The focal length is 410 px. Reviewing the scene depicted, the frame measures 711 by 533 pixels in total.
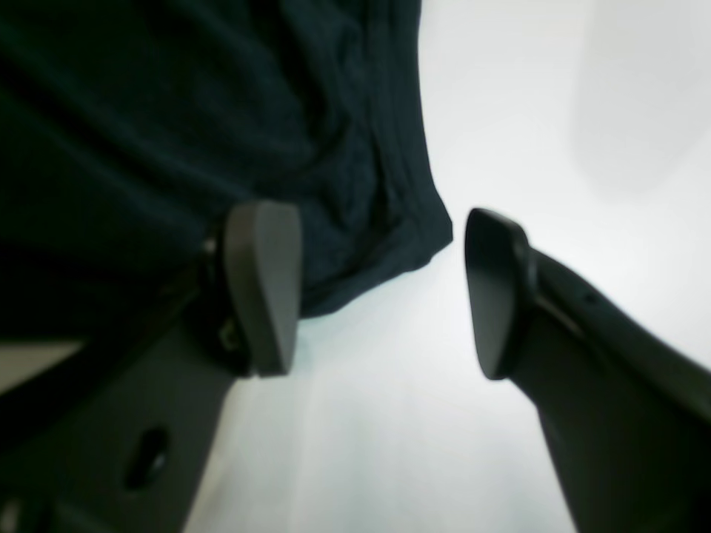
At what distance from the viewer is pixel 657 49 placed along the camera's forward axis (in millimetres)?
233

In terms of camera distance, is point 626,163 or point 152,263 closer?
point 152,263

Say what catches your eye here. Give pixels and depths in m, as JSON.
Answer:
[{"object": "shirt", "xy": [351, 185], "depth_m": 0.153}]

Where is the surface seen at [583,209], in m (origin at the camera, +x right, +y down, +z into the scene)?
(0.116, -0.029, 0.199)

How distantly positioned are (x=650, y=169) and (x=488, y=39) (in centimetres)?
11.5

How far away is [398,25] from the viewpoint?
7.31 inches

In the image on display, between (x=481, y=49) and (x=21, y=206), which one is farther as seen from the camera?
(x=481, y=49)

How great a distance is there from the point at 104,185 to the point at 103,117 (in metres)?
0.029

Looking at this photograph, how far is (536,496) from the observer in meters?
0.167

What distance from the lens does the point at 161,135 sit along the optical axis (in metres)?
0.148

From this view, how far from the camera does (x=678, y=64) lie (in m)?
0.235

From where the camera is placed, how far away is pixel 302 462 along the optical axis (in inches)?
5.93

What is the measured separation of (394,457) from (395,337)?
46mm

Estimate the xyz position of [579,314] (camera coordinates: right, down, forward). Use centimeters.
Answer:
(3.9, 0.8, 6.8)

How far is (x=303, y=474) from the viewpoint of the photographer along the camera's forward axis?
0.150 metres

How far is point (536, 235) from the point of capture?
0.190 m

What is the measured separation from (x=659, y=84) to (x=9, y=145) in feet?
1.019

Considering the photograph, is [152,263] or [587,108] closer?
[152,263]
